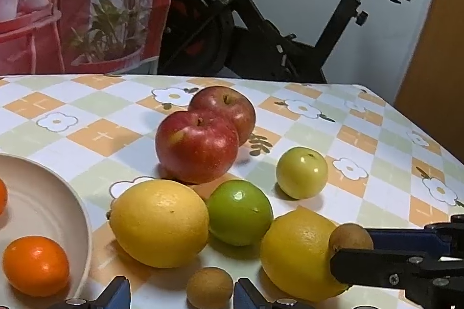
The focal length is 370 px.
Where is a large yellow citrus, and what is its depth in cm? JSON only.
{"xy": [158, 220], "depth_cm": 20.7}
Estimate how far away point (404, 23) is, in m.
1.10
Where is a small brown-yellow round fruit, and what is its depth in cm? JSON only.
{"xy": [210, 287], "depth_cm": 20.7}
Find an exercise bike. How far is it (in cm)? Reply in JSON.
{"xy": [204, 42], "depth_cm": 134.3}
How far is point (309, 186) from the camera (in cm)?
29.5
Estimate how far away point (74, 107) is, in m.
0.39
